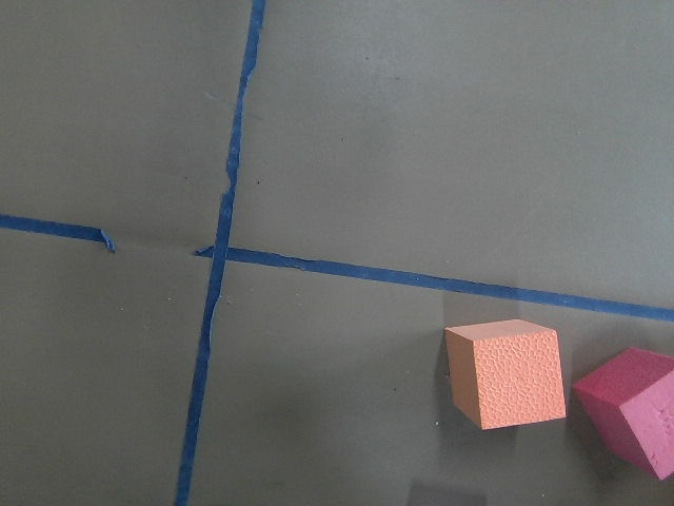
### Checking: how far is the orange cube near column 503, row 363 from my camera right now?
326 mm

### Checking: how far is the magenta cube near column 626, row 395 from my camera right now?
342 mm

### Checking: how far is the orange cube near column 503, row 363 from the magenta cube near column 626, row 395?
97 mm

